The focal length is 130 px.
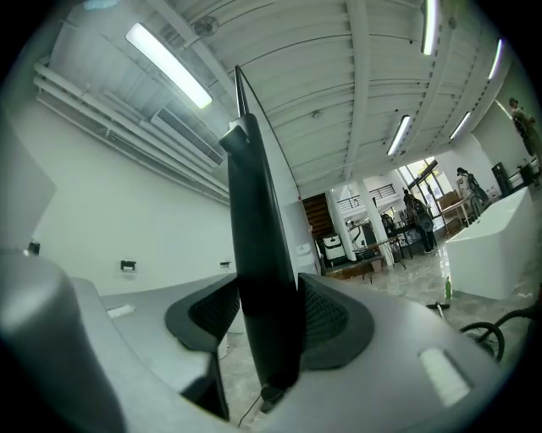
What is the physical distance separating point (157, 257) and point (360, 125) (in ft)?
11.759

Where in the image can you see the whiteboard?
[284, 188]

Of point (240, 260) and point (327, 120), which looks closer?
point (240, 260)

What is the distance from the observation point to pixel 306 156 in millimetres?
2467

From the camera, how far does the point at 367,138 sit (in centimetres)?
206.3

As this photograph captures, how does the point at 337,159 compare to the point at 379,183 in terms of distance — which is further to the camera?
the point at 379,183

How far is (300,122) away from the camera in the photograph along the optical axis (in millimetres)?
1694

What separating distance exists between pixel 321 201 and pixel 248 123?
15.153 feet

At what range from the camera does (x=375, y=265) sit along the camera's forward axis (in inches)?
91.46

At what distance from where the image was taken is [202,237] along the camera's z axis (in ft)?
6.802

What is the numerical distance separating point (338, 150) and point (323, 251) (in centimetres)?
310.6

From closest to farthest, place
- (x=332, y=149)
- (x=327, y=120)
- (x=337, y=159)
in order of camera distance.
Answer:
(x=327, y=120) → (x=332, y=149) → (x=337, y=159)

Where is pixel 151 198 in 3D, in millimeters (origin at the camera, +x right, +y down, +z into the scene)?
(-1613, -193, 1378)

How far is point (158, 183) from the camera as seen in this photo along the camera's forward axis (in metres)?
1.539

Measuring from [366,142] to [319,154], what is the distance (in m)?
1.138

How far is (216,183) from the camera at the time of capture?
220.7cm

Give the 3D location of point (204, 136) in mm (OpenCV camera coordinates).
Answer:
(-950, -1130, 1612)

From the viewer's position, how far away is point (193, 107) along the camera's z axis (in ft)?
3.710
